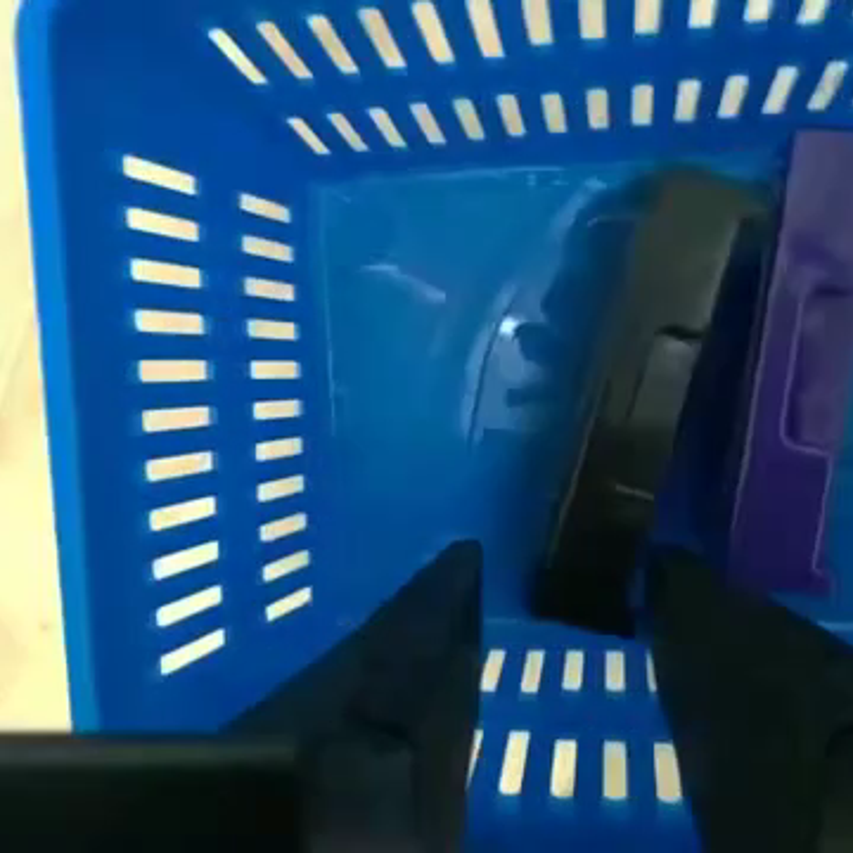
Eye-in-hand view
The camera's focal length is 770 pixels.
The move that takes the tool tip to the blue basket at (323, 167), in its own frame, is 4.0 cm left, 5.4 cm up and 4.9 cm forward.
